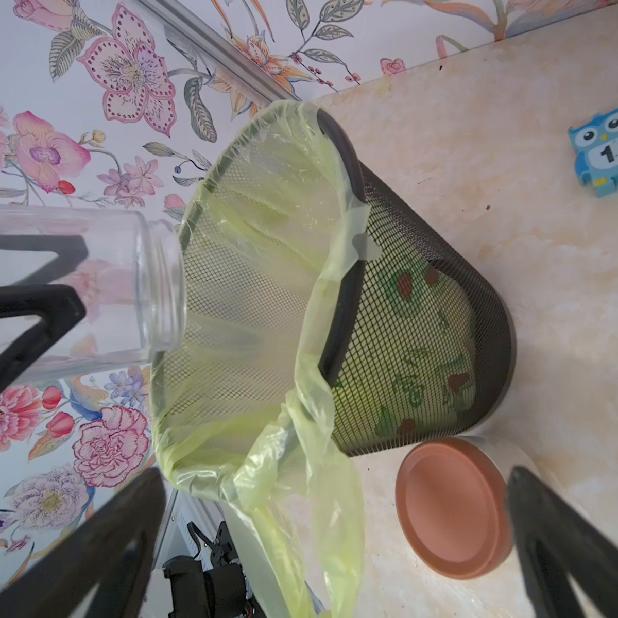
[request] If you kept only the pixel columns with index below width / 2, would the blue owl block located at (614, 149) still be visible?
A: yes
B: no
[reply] B
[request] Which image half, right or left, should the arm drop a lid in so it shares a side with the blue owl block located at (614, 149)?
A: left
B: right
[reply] B
